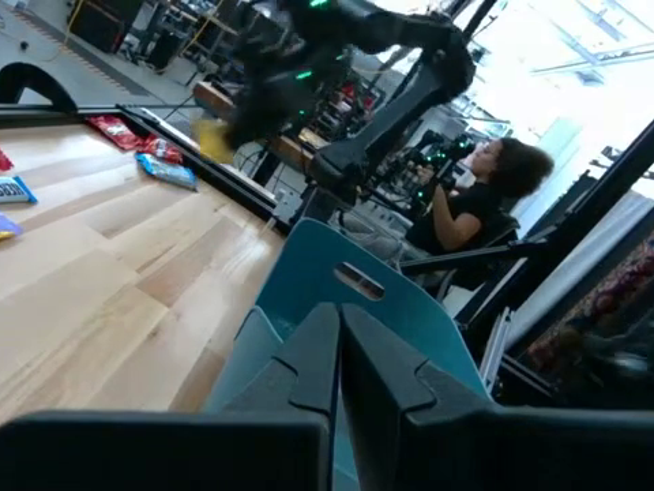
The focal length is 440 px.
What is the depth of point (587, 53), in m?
4.436
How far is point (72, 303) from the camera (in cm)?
33.9
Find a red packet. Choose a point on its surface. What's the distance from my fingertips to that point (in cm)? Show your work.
Where the fingertips would meet: at (342, 326), depth ≈ 11.0 cm
Red packet: at (112, 127), depth ≈ 67.8 cm
Ahead = object depth - fingertip depth = 67.8 - 11.0 = 56.8 cm
Right of the fingertips ≈ -30.1 cm
Down from the fingertips ≈ -20.7 cm
Distance = √(ahead² + right² + down²) = √(56.8² + (-30.1)² + (-20.7)²) = 67.5 cm
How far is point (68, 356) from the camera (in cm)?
29.7
